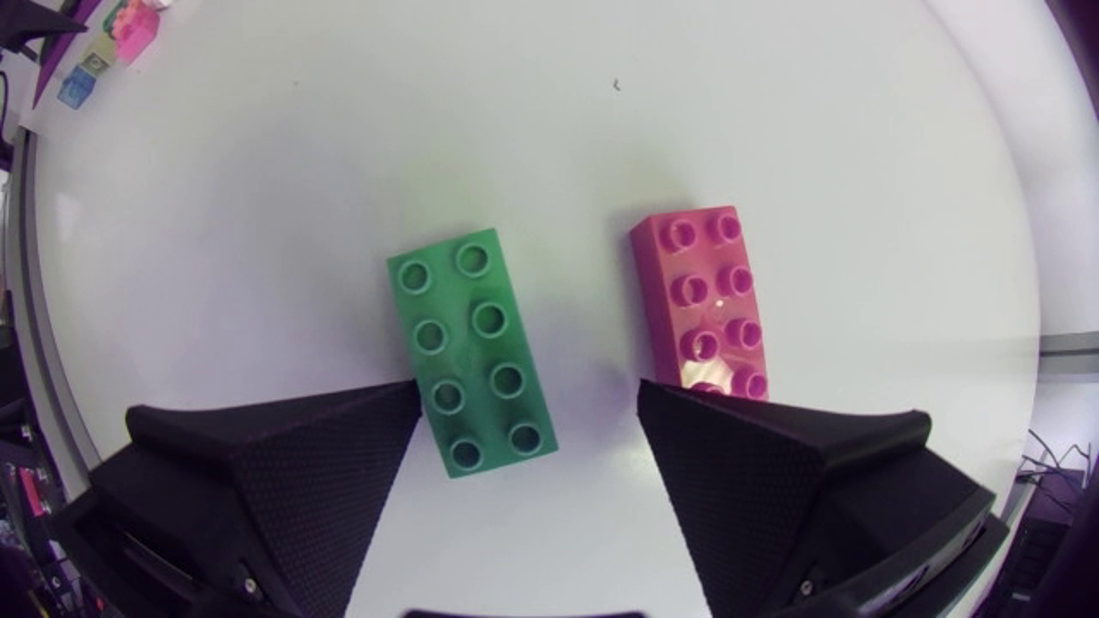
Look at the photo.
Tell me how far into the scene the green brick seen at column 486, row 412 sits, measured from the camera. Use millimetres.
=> 100
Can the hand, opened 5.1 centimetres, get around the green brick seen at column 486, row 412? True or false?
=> true
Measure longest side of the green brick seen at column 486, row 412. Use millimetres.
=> 63
